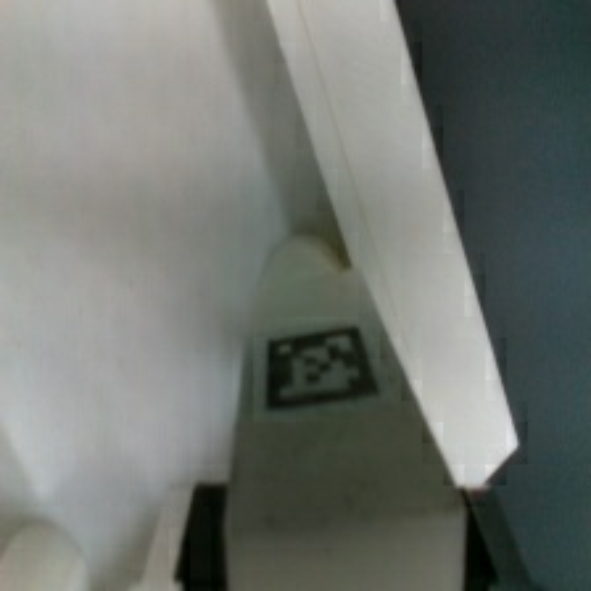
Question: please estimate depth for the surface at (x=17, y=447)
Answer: 14.7 centimetres

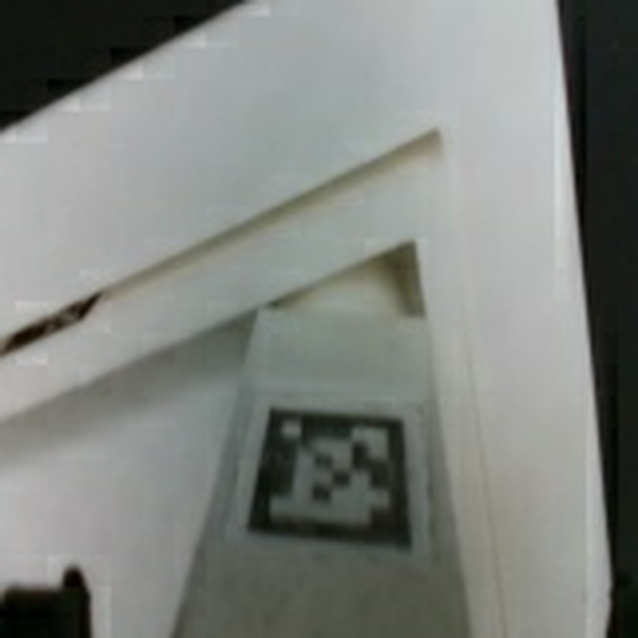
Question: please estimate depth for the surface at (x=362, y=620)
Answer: 6.7 centimetres

